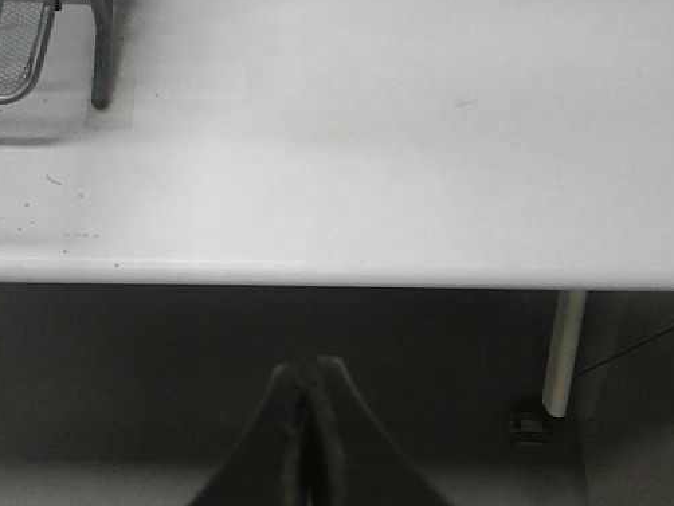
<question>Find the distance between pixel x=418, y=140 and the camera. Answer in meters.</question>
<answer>0.437 meters</answer>
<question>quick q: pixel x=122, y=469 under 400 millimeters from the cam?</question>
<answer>nope</answer>
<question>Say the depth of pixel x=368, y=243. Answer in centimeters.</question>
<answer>40.7 centimeters</answer>
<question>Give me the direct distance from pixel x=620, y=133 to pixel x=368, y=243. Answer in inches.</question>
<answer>7.5 inches</answer>
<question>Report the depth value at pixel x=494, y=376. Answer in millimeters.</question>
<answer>1144 millimeters</answer>
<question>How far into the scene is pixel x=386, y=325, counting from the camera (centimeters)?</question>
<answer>116.2 centimeters</answer>
